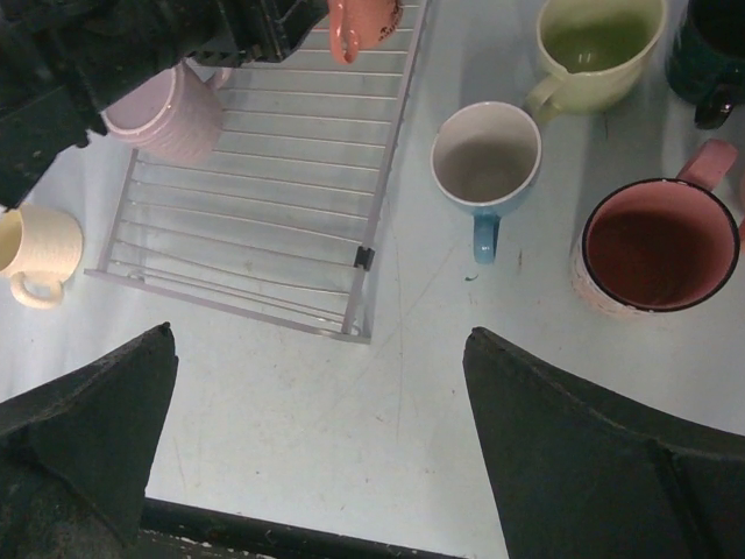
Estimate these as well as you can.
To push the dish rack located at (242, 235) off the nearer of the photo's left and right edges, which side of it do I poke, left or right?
right
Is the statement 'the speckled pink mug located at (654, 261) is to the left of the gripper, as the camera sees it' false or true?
false
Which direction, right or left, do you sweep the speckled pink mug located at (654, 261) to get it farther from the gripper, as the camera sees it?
right
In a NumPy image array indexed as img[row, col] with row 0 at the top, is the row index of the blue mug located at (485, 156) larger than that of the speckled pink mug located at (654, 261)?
no
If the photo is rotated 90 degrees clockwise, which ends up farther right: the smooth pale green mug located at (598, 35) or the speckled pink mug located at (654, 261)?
the smooth pale green mug
